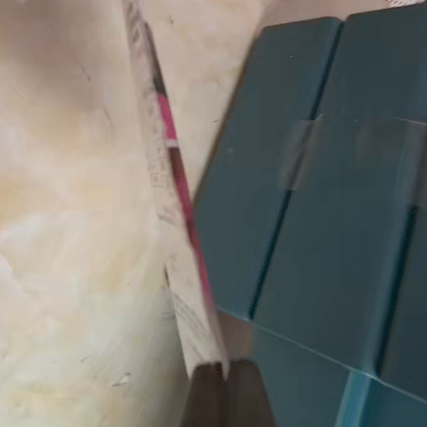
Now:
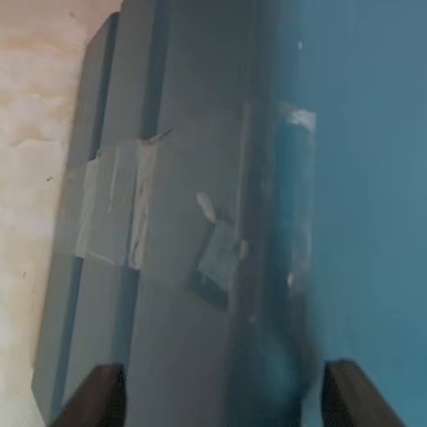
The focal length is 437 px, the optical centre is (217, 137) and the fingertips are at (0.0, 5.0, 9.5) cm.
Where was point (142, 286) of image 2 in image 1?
[424, 218]
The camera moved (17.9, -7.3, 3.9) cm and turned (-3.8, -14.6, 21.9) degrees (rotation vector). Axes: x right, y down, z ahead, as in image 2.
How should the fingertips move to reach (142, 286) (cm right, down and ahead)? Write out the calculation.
Same point in image 1: (424, 218)
Lens distortion: small
With the camera's turn undone = (424, 218) rotated by (3.8, 14.6, -21.9) degrees = (593, 80)
Parallax in x = 593 - 142 = 451 px
Pixels from centre = 593 - 217 = 376 px
Depth = (focal length * move right - pixels from centre * move ahead) / parallax = (437 * 17.9 - 376 * 3.9) / 451 = (7822.3 - 1466.4) / 451 = 6355.9 / 451 = 14.1 cm
Right of the camera ≈ -2.4 cm
Down from the camera ≈ 4.5 cm
Offset = (right, down, depth) - fingertips = (-2.4, 4.5, 14.1) - (0.0, 5.0, 9.5) = (-2.4, -0.5, 4.6) cm
Between the fingers? no
